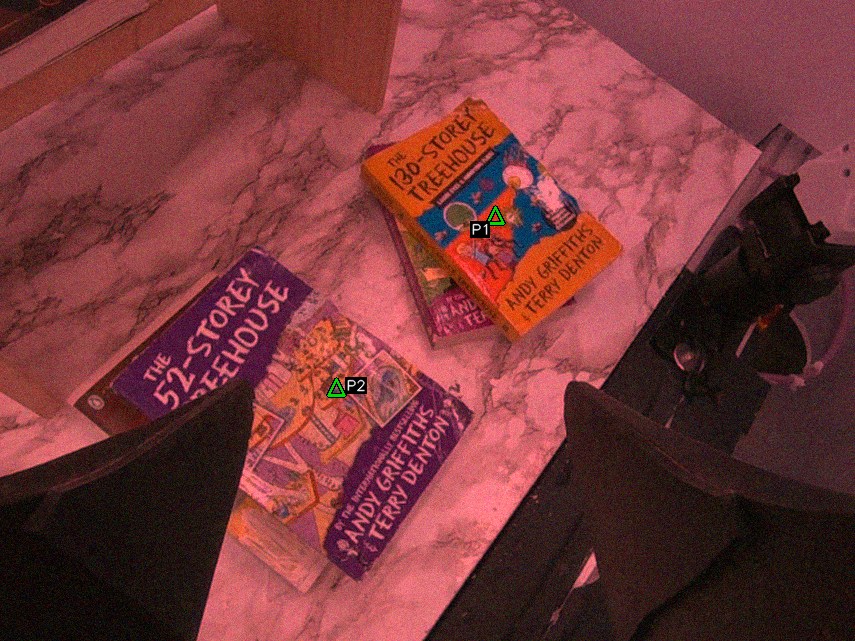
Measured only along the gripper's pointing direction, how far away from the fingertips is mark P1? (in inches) Roughly 10.8 inches.
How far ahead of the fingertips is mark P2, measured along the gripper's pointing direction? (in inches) Roughly 4.4 inches.
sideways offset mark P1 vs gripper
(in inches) Right 2.4 inches.
